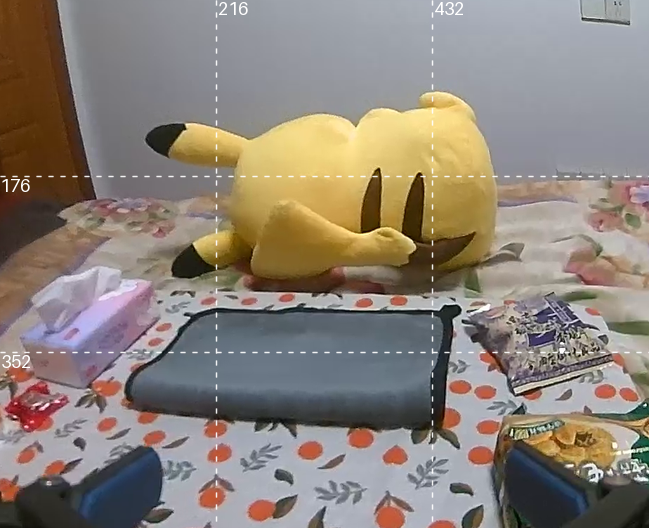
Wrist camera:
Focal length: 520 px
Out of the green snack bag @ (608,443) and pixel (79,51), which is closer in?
green snack bag @ (608,443)
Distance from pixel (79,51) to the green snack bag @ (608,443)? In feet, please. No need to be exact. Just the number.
7
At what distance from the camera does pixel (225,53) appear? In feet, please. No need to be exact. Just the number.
6
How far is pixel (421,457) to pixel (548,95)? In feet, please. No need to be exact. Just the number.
5
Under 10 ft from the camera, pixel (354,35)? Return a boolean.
True
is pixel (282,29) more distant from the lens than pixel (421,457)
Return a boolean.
True
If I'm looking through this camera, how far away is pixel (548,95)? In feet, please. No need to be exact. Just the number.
5
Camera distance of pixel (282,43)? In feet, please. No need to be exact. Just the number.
6
